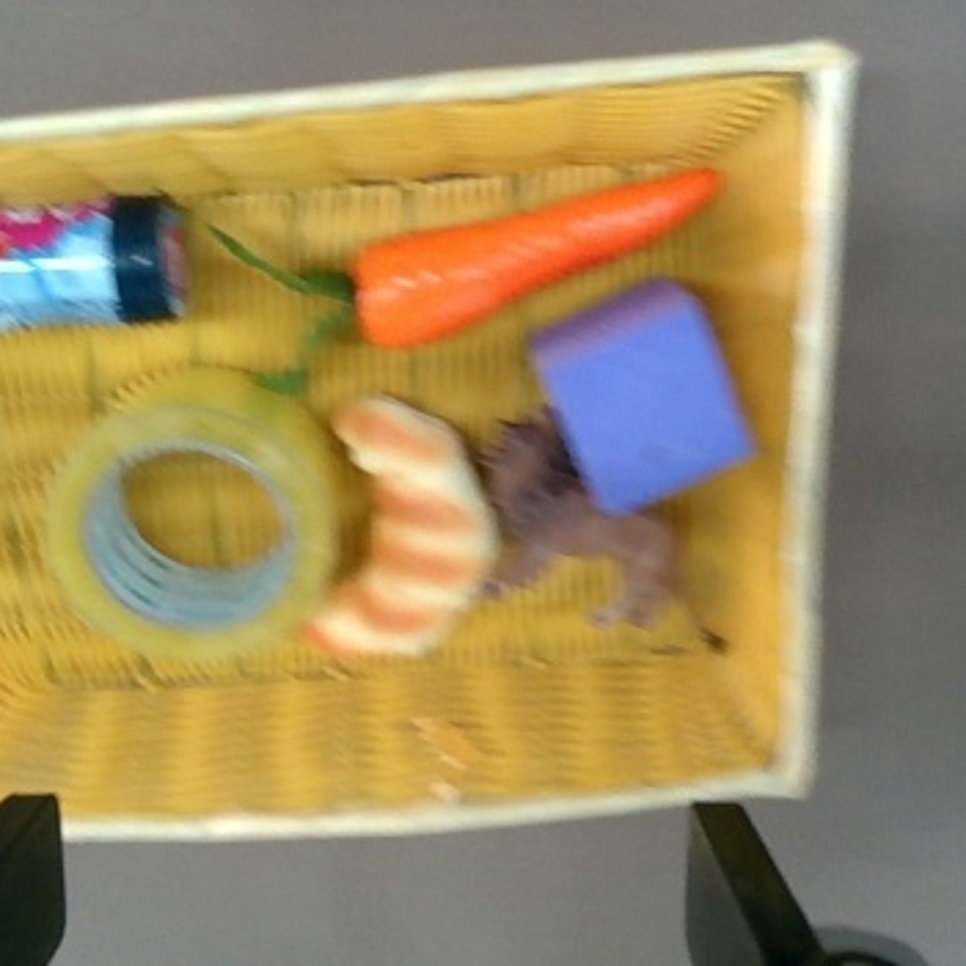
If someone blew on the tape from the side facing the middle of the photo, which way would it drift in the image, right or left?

left

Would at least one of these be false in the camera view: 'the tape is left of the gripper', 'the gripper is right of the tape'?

no

